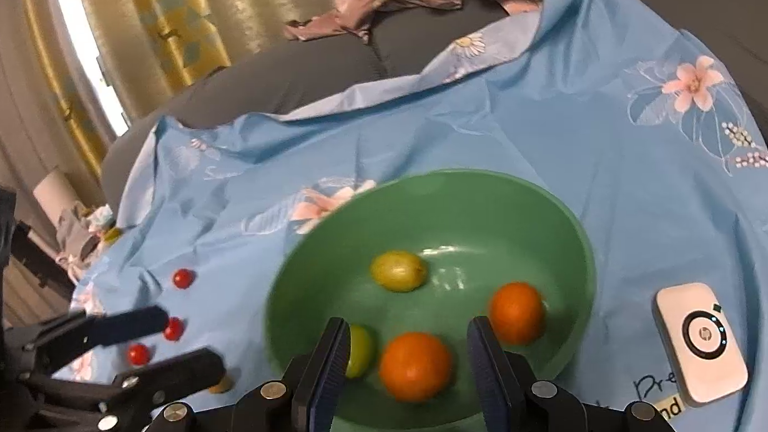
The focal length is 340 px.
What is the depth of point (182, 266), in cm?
39.4
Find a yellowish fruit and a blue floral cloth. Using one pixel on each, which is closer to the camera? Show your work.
Yellowish fruit: pixel (399, 271), depth ≈ 27.1 cm
Blue floral cloth: pixel (608, 108), depth ≈ 44.0 cm
Compare the depths: 27.1 < 44.0
Closer to the camera: yellowish fruit
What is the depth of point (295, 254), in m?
0.243
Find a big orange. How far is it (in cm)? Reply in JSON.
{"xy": [417, 363], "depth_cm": 18.8}
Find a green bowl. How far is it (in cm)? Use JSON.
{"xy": [485, 230], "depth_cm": 27.2}
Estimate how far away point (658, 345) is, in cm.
18.6
